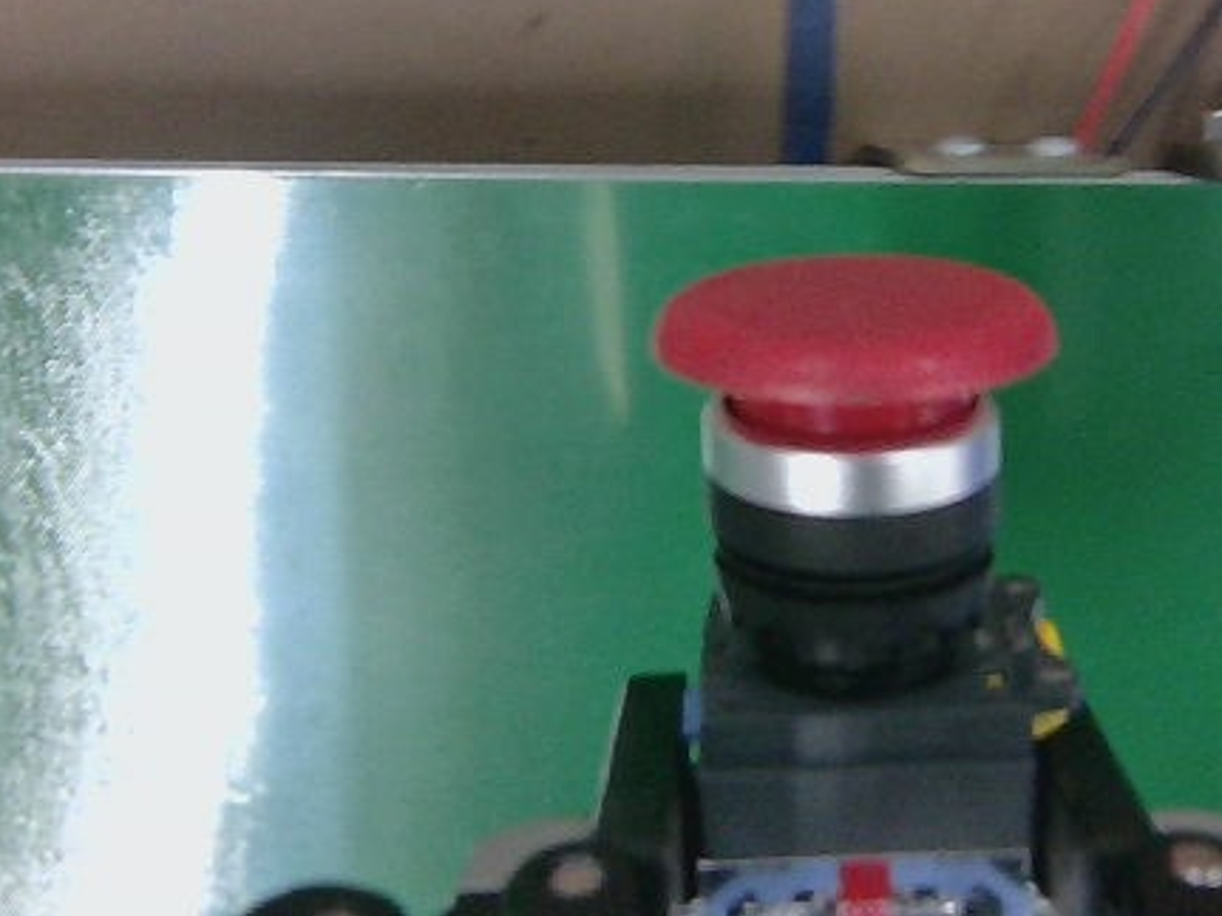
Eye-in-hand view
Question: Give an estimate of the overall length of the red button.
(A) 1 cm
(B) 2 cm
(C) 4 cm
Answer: C

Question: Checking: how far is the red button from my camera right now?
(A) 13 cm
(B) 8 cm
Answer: A

